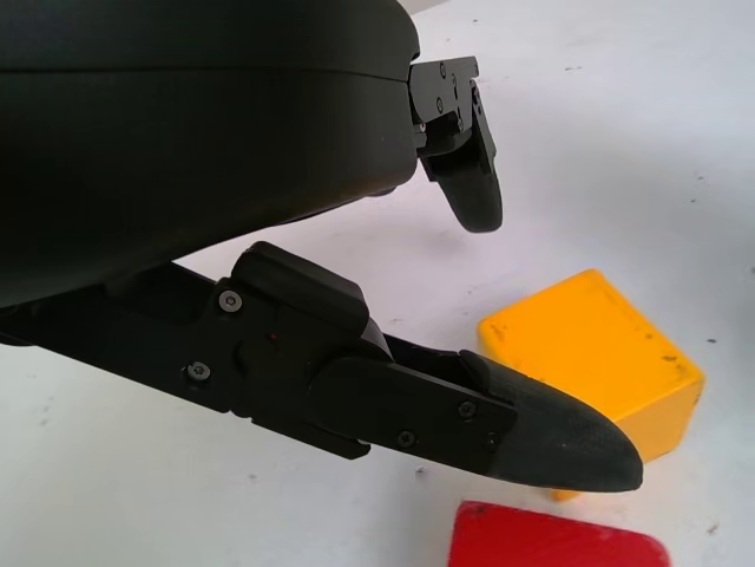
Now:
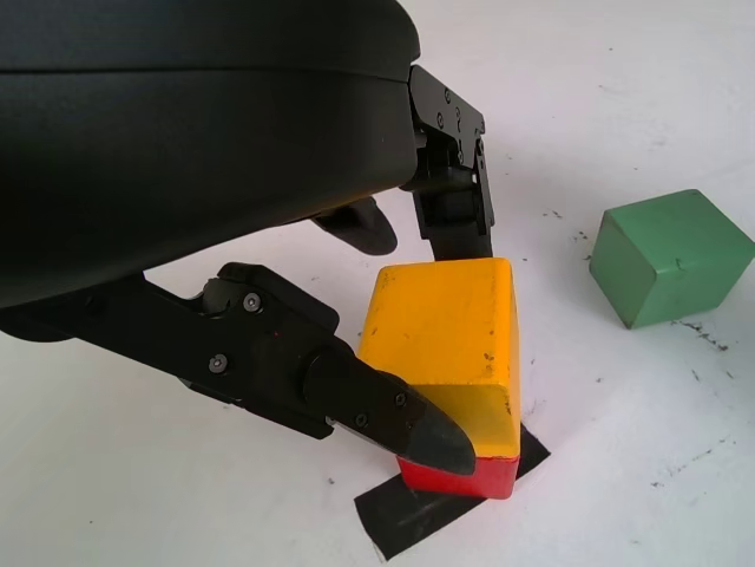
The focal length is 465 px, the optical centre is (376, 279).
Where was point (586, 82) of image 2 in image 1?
out of view
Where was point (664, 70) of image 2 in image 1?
out of view
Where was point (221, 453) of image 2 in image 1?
[227, 527]
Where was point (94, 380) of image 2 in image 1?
[136, 391]
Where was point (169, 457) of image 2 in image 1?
[174, 512]
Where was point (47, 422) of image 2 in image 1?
[82, 425]
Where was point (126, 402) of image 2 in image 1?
[156, 425]
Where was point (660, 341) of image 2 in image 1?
out of view
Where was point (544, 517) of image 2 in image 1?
out of view
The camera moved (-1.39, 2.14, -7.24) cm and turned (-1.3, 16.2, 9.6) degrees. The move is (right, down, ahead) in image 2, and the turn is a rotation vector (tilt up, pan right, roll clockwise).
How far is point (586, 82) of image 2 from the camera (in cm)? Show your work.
In image 1: out of view, so can't triangulate
Depth ≈ 38.5 cm
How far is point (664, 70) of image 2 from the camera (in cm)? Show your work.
In image 1: out of view, so can't triangulate
Depth ≈ 37.9 cm
